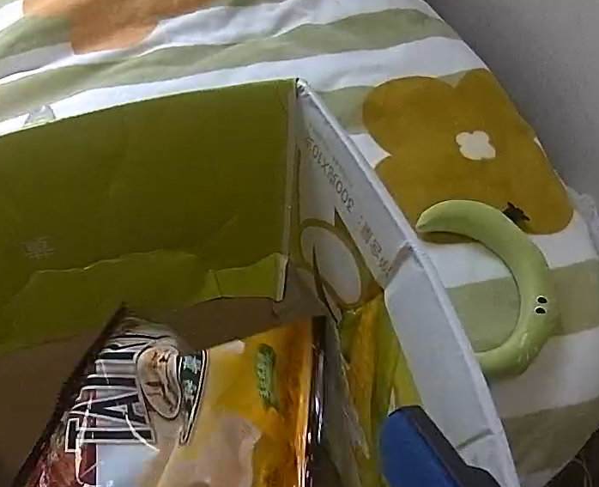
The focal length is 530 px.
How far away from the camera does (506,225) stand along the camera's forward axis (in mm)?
501

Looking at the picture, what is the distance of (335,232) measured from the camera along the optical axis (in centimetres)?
20.2

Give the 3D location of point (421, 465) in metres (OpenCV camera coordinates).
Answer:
(0.026, 0.043, 0.096)

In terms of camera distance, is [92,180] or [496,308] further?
[496,308]

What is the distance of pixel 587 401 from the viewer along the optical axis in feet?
1.501

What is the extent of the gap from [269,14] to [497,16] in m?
0.400

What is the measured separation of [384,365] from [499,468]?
0.064 metres

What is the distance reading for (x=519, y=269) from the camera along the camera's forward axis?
0.488 metres

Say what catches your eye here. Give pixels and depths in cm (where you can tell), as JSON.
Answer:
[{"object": "yellow chip bag", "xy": [226, 449]}, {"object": "green cardboard box", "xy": [19, 210], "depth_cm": 19.0}]

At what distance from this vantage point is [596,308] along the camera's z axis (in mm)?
490

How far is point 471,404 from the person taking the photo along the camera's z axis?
0.140 meters

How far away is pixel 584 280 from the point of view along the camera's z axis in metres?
0.500

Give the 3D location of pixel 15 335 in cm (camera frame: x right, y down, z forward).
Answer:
(-13.8, 4.6, 23.0)

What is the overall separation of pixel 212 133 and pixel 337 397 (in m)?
0.121

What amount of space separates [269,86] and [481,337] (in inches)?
13.87

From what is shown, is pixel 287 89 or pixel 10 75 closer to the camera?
pixel 287 89

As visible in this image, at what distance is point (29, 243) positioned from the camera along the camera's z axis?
20.2 cm

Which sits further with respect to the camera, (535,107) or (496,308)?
(535,107)
